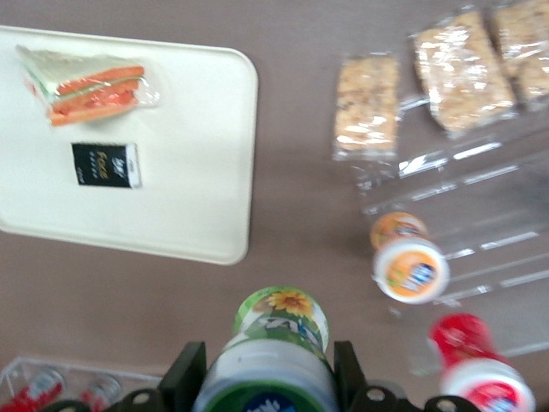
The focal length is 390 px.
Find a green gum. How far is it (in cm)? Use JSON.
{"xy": [267, 383], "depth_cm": 12.4}
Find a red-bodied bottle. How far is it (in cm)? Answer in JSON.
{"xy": [477, 368], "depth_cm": 27.6}
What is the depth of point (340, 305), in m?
0.526
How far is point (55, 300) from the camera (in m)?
0.586
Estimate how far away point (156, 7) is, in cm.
42.8
